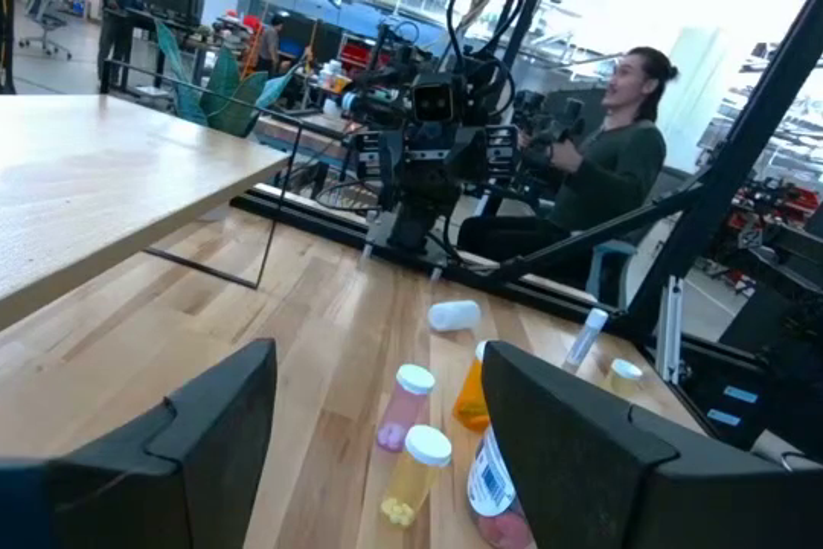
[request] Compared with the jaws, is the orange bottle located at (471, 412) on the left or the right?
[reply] To bring the tool in line with the orange bottle located at (471, 412), nudge it right.
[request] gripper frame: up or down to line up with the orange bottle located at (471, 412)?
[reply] In the gripper's own frame, pointing straight at the orange bottle located at (471, 412) requires the gripper to move down.
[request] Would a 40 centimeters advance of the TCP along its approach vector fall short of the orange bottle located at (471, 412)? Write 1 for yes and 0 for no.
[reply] 0
